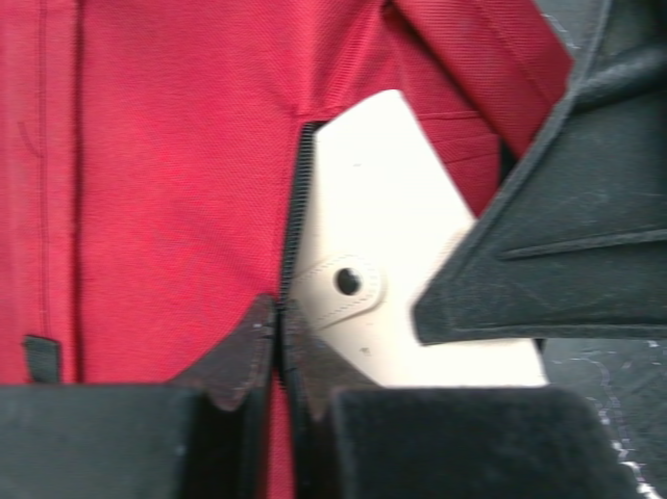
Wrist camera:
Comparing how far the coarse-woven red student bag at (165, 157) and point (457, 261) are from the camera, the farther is the coarse-woven red student bag at (165, 157).
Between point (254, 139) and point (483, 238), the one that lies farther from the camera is point (254, 139).
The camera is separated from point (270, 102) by 0.16 m.
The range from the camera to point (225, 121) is 0.17 m.
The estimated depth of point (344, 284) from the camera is 0.16 m.
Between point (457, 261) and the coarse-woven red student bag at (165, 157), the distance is 0.12 m.
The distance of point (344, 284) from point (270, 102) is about 0.07 m.
